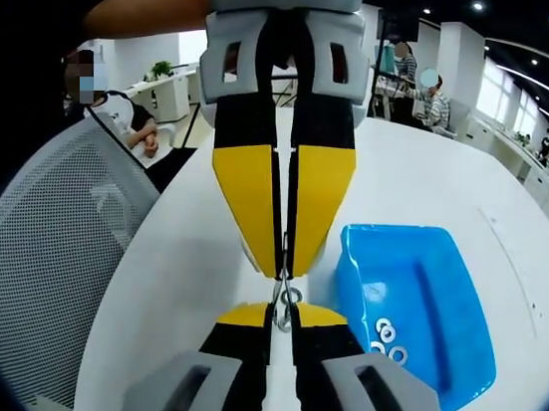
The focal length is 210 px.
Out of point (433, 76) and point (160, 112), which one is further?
point (160, 112)

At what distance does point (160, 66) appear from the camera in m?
2.59

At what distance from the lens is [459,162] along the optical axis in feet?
1.39

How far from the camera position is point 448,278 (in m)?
0.14

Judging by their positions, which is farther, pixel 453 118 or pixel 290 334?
pixel 453 118

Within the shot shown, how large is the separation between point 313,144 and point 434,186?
0.38m

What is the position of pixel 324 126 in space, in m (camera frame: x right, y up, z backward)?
(0.017, 0.028, -0.070)

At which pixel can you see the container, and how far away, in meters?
(432, 296), 0.155 meters

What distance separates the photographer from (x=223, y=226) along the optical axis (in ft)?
0.78

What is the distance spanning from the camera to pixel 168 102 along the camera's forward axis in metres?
2.74

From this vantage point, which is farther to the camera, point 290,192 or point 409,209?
point 409,209

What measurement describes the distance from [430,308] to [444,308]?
0.02 meters

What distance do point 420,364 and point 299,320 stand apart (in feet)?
0.47

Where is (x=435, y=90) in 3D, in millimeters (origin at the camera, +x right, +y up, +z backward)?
(1479, 1095, -1304)

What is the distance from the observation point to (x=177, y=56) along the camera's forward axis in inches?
122.22

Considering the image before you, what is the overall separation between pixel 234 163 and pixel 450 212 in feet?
1.18

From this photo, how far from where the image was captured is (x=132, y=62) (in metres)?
2.42

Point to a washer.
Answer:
(290, 296)

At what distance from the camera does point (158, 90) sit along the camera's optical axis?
2642 mm
